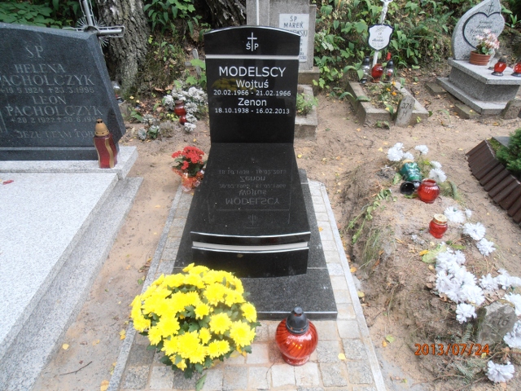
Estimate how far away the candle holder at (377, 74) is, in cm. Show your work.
Edges: (377, 63), (376, 82)
True size ≈ 25.3 cm
Apparent size = √((377 − 376)² + (82 − 63)²) = 19 px
Focal length ≈ 360 px
Depth = focal length × true size / apparent size = 360 × 25.3 / 19 = 479.4 cm
